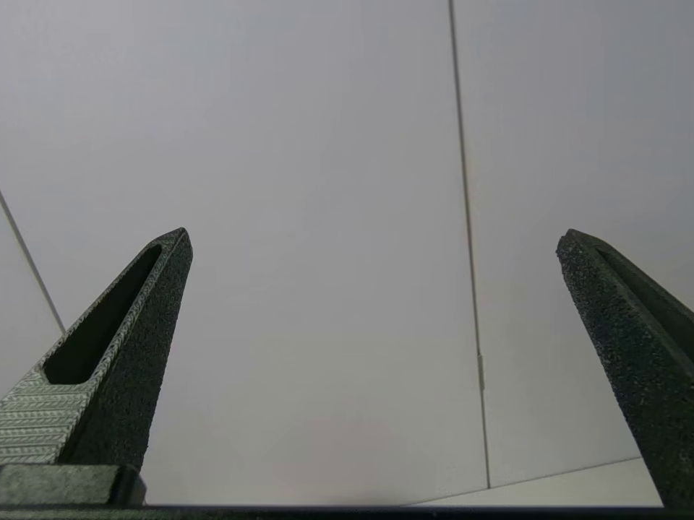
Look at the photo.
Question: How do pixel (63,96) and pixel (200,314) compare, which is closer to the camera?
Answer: pixel (63,96)

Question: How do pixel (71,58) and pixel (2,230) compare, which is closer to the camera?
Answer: pixel (71,58)

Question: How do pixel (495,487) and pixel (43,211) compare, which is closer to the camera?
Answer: pixel (43,211)

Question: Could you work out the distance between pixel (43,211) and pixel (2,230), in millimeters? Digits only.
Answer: 54

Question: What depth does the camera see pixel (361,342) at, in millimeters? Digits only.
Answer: 482

